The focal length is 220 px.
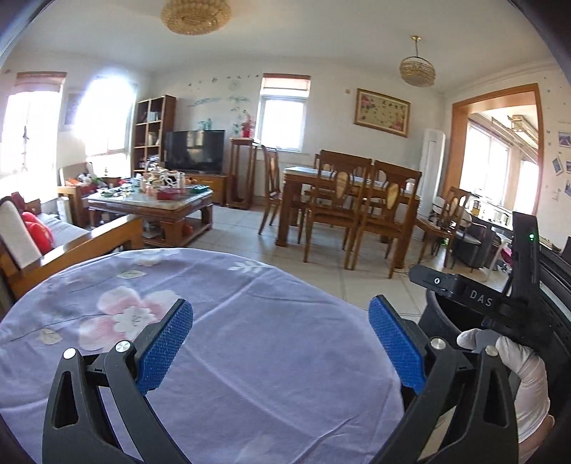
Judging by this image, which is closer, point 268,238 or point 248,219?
point 268,238

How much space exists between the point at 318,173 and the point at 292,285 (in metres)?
1.48

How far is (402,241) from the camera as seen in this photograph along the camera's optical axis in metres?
1.98

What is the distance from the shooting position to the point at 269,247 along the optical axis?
84.98 inches

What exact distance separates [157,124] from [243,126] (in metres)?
1.68

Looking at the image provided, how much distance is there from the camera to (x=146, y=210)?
5.429 feet

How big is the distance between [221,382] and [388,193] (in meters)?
1.82

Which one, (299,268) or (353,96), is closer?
(299,268)

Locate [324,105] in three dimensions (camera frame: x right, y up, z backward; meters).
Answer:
(0.709, 2.165, -3.062)

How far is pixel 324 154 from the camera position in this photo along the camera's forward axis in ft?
5.28

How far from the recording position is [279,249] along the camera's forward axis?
2.17m

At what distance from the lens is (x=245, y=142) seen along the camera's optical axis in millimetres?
2995

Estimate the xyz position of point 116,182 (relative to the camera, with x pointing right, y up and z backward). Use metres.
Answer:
(-2.361, 0.809, -2.441)

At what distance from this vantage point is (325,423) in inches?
5.87

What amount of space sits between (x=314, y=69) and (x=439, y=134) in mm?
2268

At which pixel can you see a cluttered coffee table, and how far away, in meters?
(152,206), 1.638 meters

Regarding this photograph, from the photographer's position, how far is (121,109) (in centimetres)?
277.5

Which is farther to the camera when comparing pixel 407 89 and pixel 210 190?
pixel 407 89
